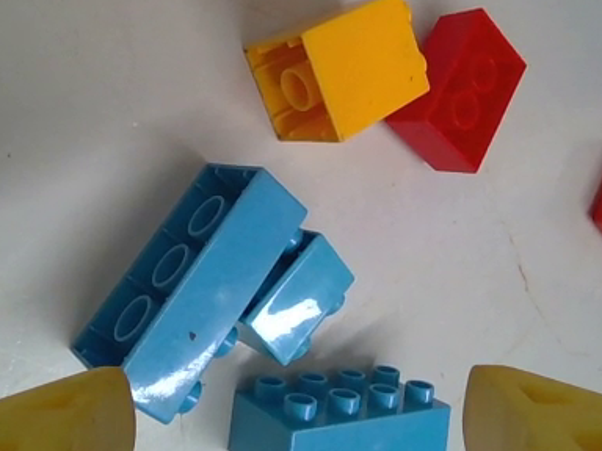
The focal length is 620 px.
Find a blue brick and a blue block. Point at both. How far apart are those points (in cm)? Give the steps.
Blue brick: at (303, 292), depth ~ 16.4 cm
Blue block: at (312, 436), depth ~ 16.8 cm
Offset across the image ~ 4.0 cm
Depth offset = 16.8 - 16.4 = 0.4 cm
Distance = sqrt(offset across the image**2 + depth offset**2) = sqrt(4.0**2 + 0.4**2) = 4.0 cm
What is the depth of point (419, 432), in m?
0.191
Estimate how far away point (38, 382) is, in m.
0.157
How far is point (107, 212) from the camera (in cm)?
16.5
